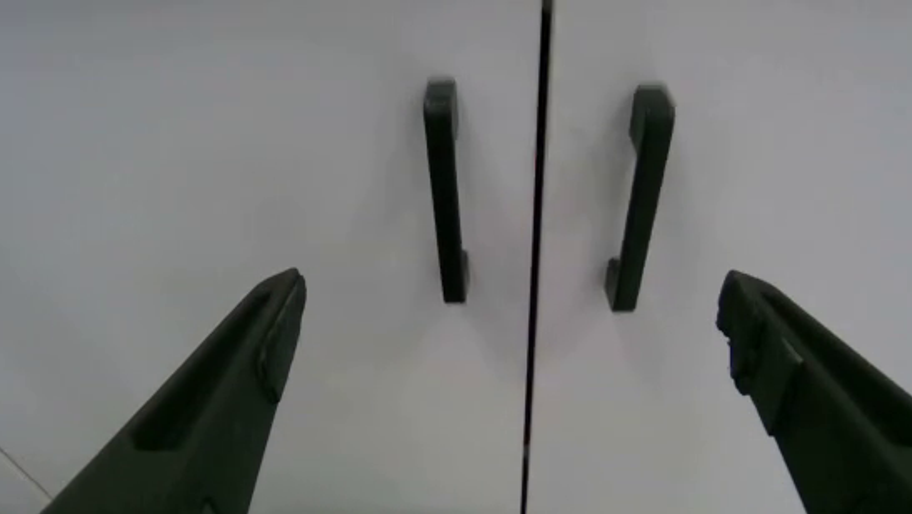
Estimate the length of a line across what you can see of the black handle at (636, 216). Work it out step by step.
True span ≈ 9.7 cm
Endpoints: (622, 310), (657, 86)
Span in the image = √((657 - 622)² + (310 - 86)²) = 227 px
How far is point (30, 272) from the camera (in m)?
0.29
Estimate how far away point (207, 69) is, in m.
0.22
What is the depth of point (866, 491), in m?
0.08
